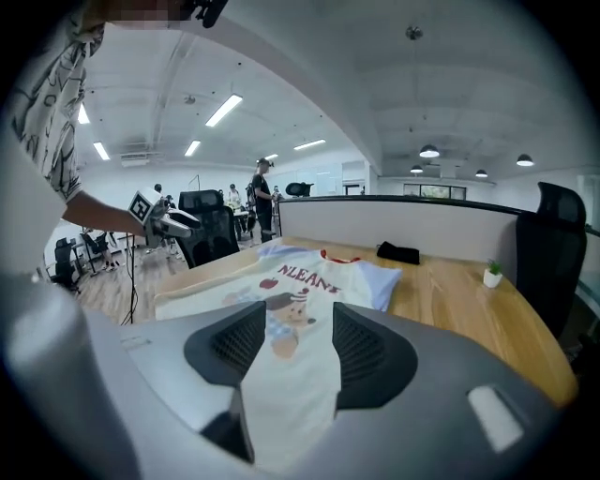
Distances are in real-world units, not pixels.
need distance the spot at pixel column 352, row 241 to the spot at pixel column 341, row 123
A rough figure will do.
approx. 2.10 m
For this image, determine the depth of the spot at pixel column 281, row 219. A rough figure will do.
approx. 1.02 m
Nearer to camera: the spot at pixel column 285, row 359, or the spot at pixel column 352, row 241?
the spot at pixel column 285, row 359
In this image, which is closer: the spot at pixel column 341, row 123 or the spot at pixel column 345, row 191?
the spot at pixel column 341, row 123
